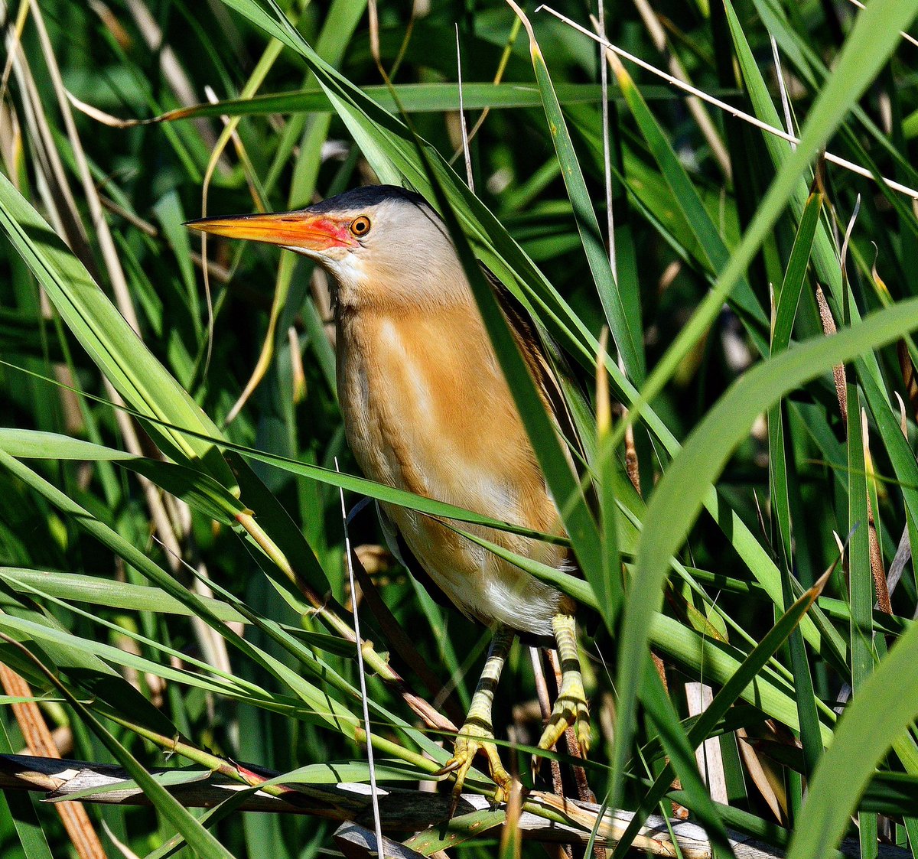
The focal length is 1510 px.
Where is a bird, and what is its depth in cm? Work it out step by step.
Position in the image: (440, 432)
Endpoints: (353, 189), (555, 740)
Apparent size = √((555 - 353)² + (740 - 189)²) = 587 px
True size ≈ 21.5 cm
Depth = focal length · true size / apparent size = 1510 · 21.5 / 587 = 55.3 cm
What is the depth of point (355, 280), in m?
0.562
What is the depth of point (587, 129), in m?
0.553
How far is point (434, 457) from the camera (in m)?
0.544
